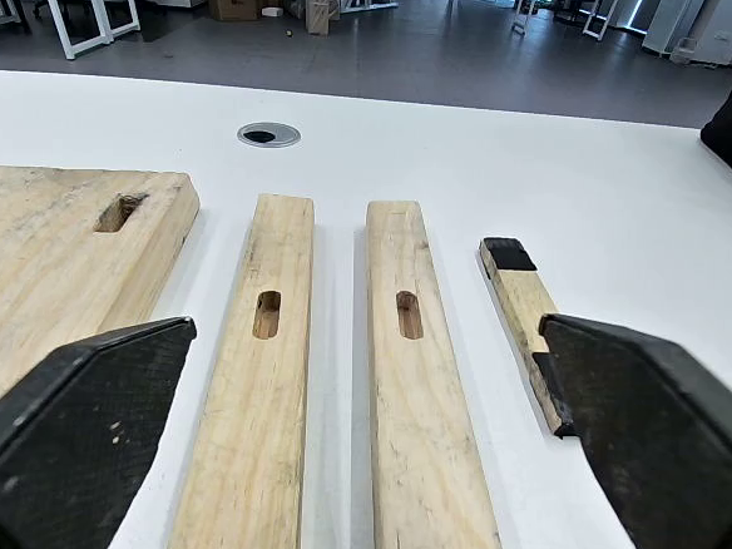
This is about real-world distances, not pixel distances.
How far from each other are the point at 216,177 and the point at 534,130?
0.355 metres

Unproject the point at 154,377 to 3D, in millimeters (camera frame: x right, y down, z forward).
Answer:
(-44, 22, 78)

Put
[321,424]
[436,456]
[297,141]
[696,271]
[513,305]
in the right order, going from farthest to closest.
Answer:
[297,141]
[696,271]
[513,305]
[321,424]
[436,456]

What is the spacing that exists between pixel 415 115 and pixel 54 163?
1.139ft

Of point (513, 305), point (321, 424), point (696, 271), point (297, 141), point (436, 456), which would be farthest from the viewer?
point (297, 141)

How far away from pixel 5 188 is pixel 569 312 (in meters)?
0.336

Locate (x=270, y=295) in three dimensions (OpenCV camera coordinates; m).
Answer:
(-0.046, 0.010, 0.185)

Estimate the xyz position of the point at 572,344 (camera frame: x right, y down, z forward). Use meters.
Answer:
(0.044, 0.015, 0.080)

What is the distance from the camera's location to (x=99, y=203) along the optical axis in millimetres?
219

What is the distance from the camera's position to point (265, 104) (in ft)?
1.428

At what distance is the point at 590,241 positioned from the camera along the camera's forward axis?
285 millimetres

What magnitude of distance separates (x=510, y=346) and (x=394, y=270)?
74 mm

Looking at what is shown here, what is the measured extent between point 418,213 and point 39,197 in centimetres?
21.9

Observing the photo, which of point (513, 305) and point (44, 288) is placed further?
point (513, 305)

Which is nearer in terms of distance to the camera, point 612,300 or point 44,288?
point 44,288

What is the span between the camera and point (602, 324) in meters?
0.079

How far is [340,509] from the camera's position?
0.133 meters

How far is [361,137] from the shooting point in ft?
1.288

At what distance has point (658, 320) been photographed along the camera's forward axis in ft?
0.739

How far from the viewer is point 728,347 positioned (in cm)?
21.2

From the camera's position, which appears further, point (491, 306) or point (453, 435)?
point (491, 306)

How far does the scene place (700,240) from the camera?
0.987 feet

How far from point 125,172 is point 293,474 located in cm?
22.3
